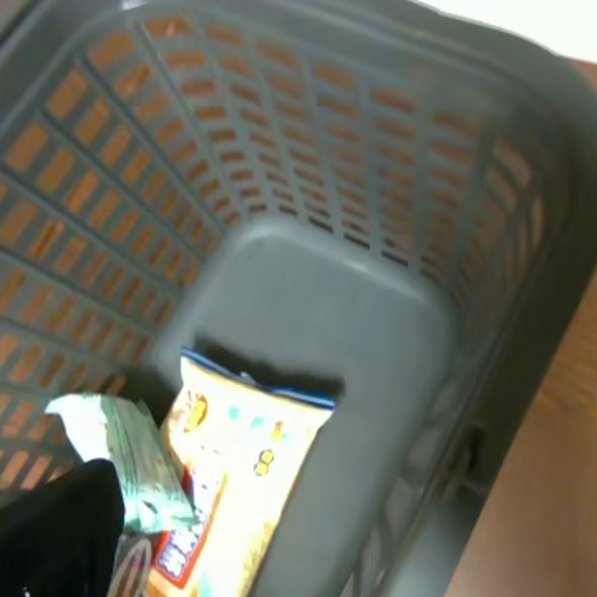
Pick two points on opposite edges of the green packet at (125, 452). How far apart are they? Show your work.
Actual size ≈ 11.4 cm
Edges: (86, 393), (175, 527)
Size in the image = √((175 - 86)² + (527 - 393)²) = 161 px
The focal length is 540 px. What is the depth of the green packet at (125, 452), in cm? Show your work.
Distance = focal length × actual size / size in the image = 540 × 11.4 / 161 = 38.2 cm
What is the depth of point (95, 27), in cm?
28.9
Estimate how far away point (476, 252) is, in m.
0.357
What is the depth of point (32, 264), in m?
0.321
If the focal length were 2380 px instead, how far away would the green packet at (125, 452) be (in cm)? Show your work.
Distance = focal length × actual size / size in the image = 2380 × 11.4 / 161 = 168.5 cm
